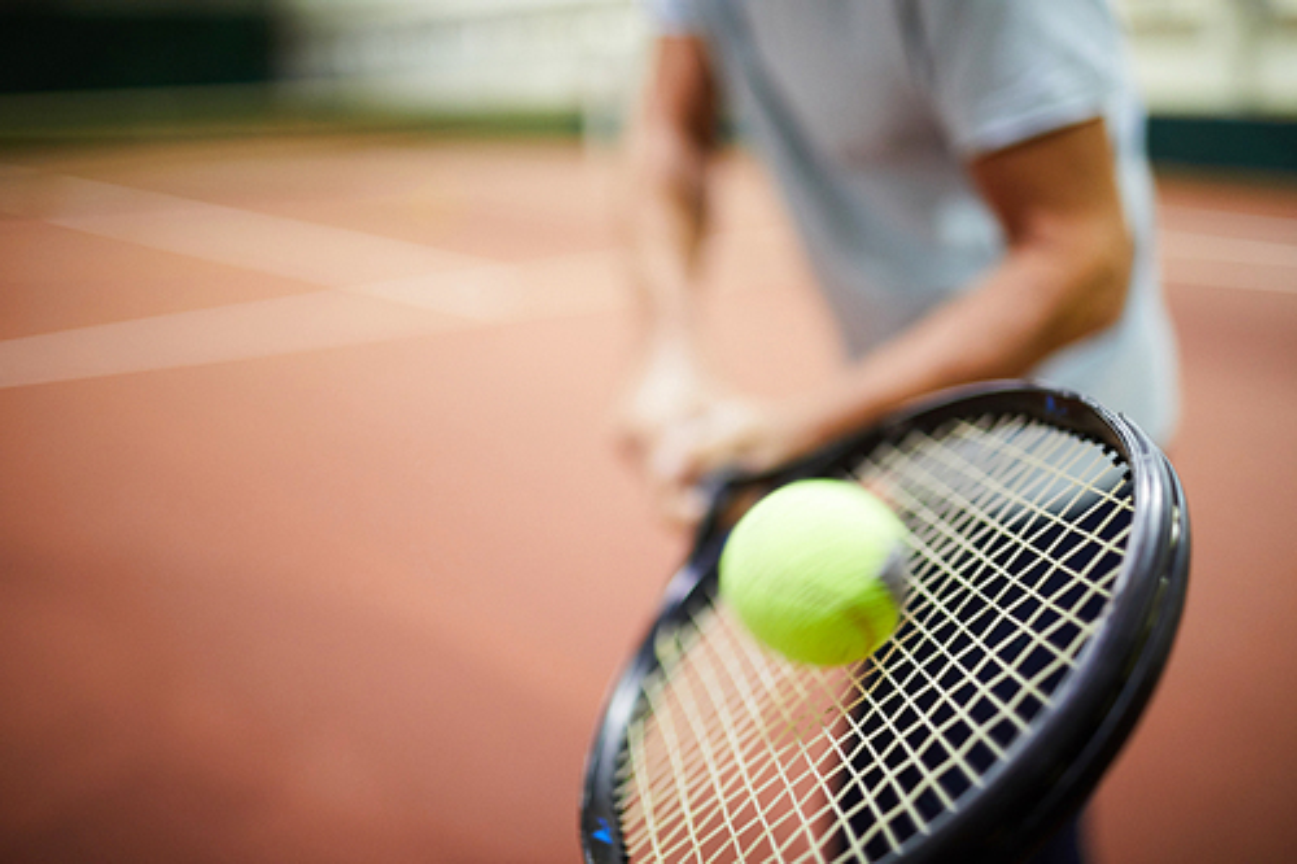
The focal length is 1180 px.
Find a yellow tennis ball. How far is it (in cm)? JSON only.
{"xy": [818, 572], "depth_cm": 41.5}
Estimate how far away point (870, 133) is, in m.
0.501
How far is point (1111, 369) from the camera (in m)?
0.508
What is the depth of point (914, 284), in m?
0.537
